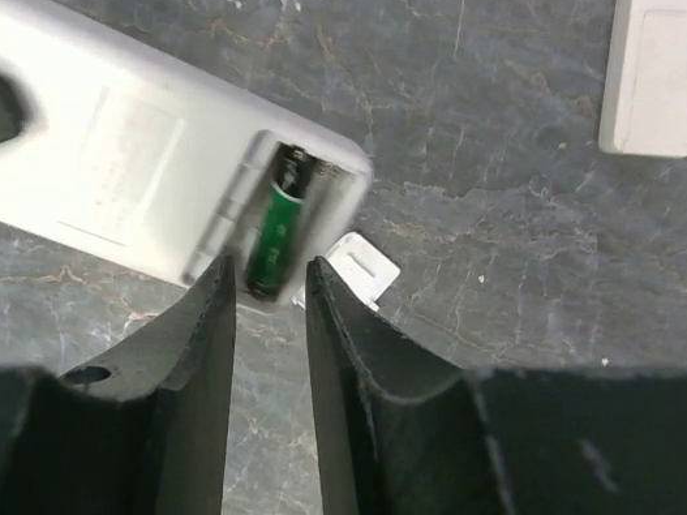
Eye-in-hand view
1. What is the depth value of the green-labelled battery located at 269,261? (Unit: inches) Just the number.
5.7
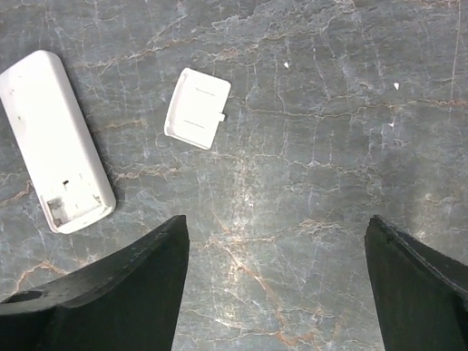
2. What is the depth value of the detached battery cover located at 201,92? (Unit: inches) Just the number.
10.7
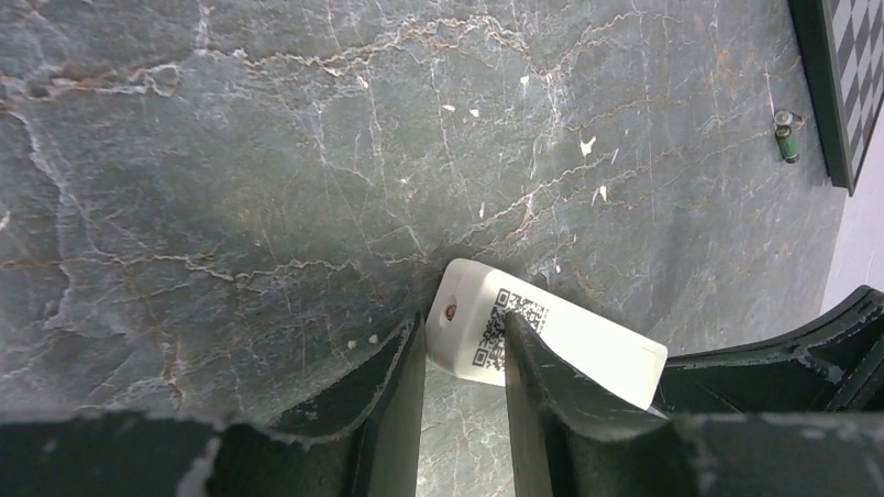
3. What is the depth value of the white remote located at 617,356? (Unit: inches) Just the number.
8.2
